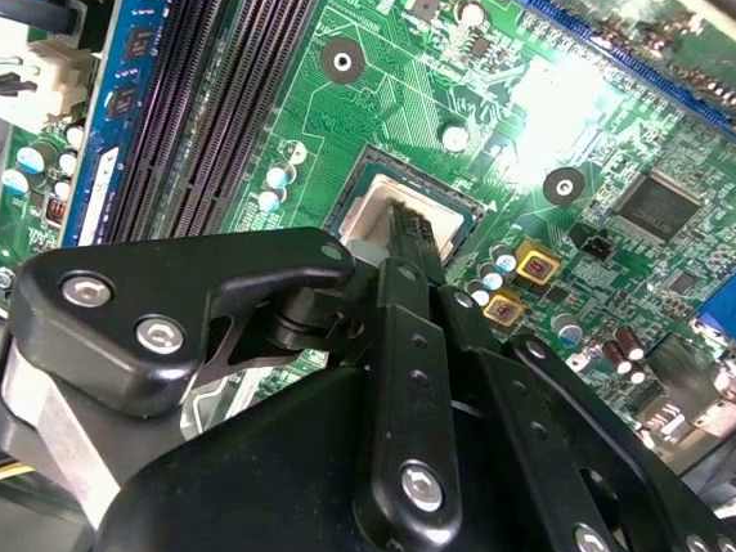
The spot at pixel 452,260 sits 6.5 inches from the camera.
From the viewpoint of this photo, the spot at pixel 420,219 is 6.1 inches away.
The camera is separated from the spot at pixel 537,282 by 6.4 inches.
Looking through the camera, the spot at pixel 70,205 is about 5.0 inches away.
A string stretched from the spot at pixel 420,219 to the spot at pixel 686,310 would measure 3.9 inches.
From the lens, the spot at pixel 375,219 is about 6.2 inches away.
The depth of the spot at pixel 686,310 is 6.9 inches.
